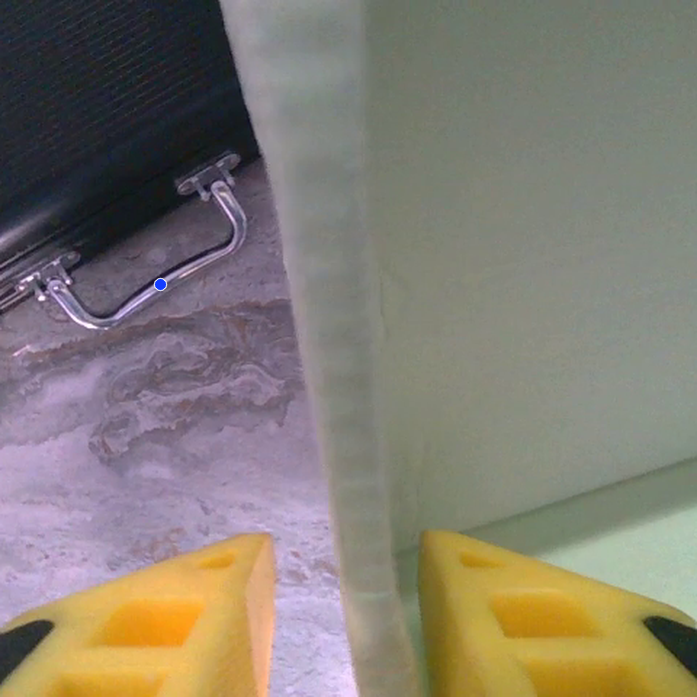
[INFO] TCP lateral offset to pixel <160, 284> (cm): 9.6 to the left
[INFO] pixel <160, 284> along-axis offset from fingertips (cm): 21.5
